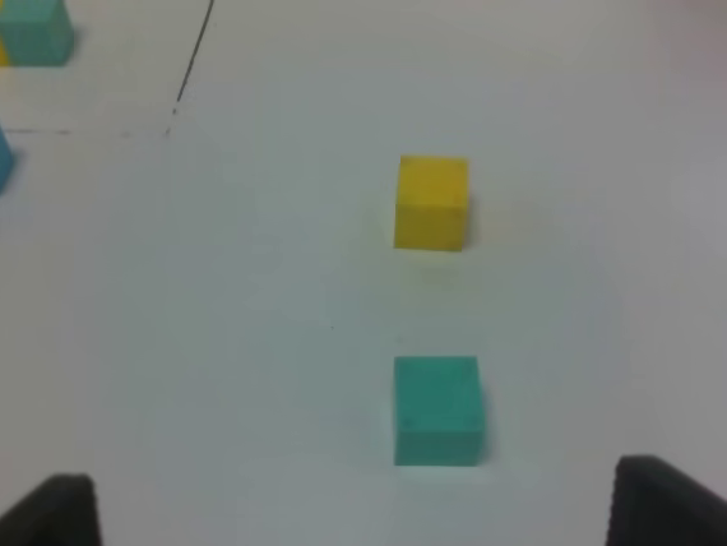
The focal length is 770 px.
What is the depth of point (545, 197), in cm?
48.9
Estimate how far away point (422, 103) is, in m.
0.55
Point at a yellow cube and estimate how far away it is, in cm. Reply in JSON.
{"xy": [430, 200], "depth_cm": 43.9}
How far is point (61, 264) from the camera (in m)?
0.47
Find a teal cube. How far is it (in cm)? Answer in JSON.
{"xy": [436, 410], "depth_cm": 36.0}
